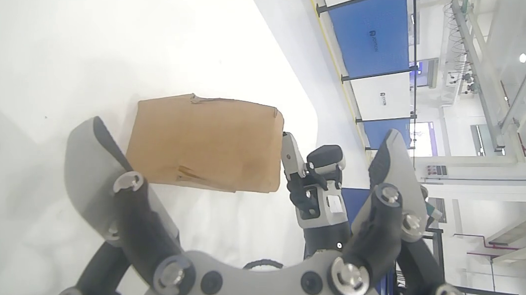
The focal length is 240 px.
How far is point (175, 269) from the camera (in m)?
0.060
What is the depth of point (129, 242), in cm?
7.0
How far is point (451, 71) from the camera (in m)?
5.478
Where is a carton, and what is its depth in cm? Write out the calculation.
Location: (205, 151)
Opposite edges: (200, 188), (211, 98)
Size in pixels = sqrt((211 - 200)**2 + (188 - 98)**2) = 91 px
Physical size ~ 7.6 cm
Depth = focal length * physical size / size in pixels = 240 * 7.6 / 91 = 20.0 cm
